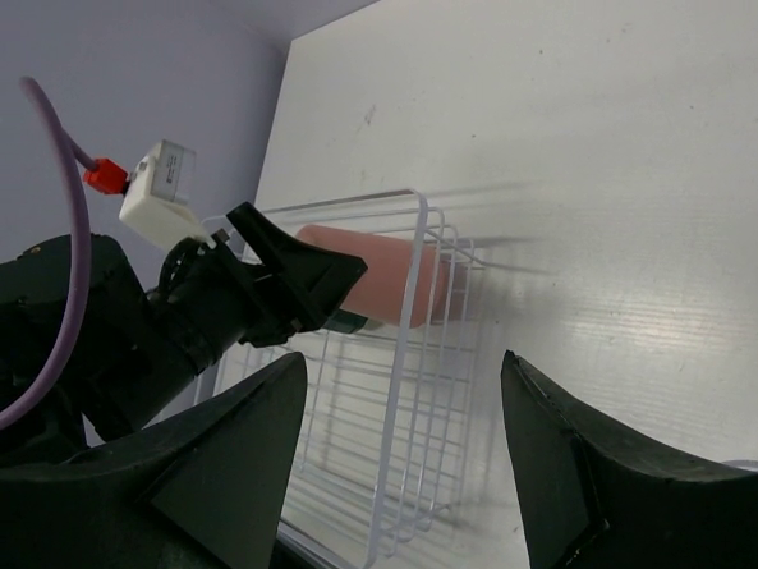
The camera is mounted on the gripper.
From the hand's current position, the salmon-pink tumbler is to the left.
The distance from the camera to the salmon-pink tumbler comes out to 43.7 cm.
